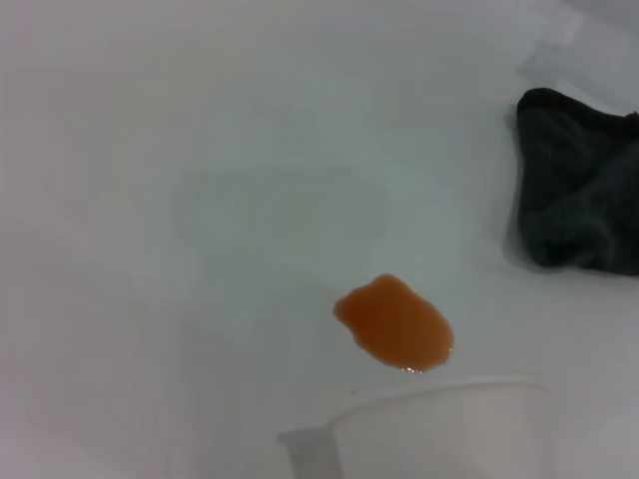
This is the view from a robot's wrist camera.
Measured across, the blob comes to 48 millimeters.
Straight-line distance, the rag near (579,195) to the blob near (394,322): 110 millimeters.
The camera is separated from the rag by 288 millimeters.
